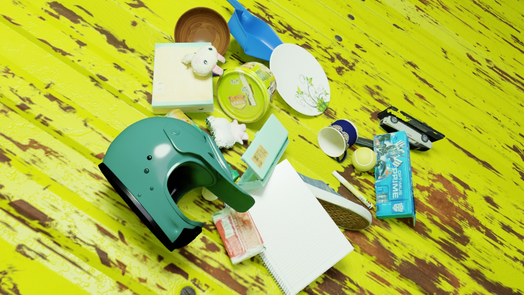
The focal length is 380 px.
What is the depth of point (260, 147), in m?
0.82
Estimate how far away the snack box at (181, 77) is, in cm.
92.3
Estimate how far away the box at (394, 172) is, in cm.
103.0
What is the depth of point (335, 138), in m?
0.98
